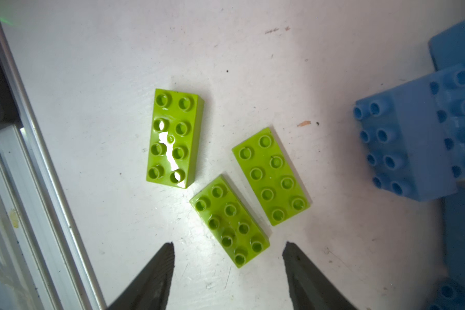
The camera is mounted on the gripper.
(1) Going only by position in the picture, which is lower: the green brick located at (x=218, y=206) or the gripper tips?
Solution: In the picture, the gripper tips appear lower than the green brick located at (x=218, y=206).
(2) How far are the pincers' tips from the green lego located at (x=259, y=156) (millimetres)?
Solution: The separation between the fingertips and the green lego located at (x=259, y=156) measures 64 millimetres.
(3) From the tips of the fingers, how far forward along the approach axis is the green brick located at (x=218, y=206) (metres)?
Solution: Along the gripper's pointing direction, the green brick located at (x=218, y=206) lies ahead of the fingertips by 0.041 metres.
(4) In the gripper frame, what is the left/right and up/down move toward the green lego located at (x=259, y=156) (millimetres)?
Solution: Aligning the claw with the green lego located at (x=259, y=156) in gripper coordinates takes 26 millimetres to the right and 28 millimetres up.
